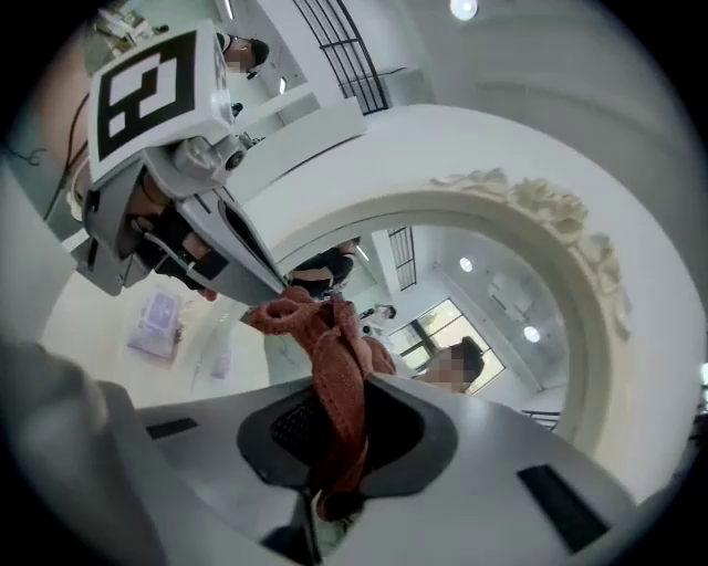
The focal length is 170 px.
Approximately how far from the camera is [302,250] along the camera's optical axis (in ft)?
0.975

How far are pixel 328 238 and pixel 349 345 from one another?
0.239 meters

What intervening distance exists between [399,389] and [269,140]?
1.170m

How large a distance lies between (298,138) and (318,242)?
0.924m

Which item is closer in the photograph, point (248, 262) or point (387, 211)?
point (248, 262)

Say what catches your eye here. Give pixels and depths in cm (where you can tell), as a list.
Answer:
- small pale lilac packet (156, 321)
- cloth (333, 354): 8.2 cm

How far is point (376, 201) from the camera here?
0.243 meters

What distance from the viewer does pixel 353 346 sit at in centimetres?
9.0

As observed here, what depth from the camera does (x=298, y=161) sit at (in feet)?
2.776

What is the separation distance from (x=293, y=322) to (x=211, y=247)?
64 mm

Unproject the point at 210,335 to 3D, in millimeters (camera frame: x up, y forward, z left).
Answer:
(-94, 257, 277)

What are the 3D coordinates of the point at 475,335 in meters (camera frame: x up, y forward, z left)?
(-1.725, 5.014, -4.255)

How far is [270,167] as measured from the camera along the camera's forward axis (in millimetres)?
806

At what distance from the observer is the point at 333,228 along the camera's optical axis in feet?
0.916

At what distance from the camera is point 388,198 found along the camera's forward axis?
23.5 centimetres

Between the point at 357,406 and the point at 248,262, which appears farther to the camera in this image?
the point at 248,262

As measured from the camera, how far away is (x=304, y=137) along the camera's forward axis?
0.752 m

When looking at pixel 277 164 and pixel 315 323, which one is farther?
pixel 277 164
